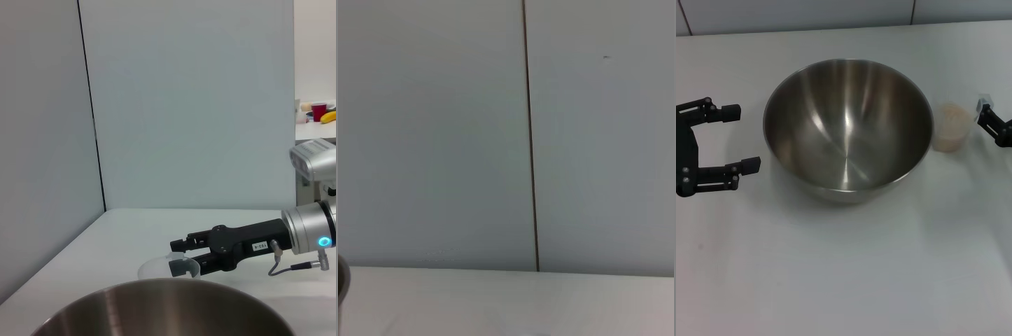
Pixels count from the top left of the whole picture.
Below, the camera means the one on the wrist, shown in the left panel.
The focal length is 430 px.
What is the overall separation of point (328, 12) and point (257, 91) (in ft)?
5.81

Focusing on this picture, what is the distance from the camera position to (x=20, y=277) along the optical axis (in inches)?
25.08

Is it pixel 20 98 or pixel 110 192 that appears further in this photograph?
pixel 110 192

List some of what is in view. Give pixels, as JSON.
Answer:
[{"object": "clear cup", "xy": [161, 266]}]

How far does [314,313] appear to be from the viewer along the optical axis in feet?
1.67

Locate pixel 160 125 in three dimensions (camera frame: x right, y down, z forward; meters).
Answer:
(-0.015, -0.085, 0.857)

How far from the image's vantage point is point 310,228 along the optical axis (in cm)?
48.8

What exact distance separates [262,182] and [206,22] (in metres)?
0.32

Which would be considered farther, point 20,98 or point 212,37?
point 212,37

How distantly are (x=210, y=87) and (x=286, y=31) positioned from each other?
0.16 m

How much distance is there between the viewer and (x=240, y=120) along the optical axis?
0.82 metres

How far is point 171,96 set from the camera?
83.5 centimetres

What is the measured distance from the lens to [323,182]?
1.578ft

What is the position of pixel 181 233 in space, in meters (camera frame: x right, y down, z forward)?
(0.023, 0.119, 0.767)

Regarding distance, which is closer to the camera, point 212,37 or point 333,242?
point 333,242

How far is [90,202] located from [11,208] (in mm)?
256

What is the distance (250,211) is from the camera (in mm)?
843

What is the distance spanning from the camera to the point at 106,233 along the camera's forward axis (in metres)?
0.80
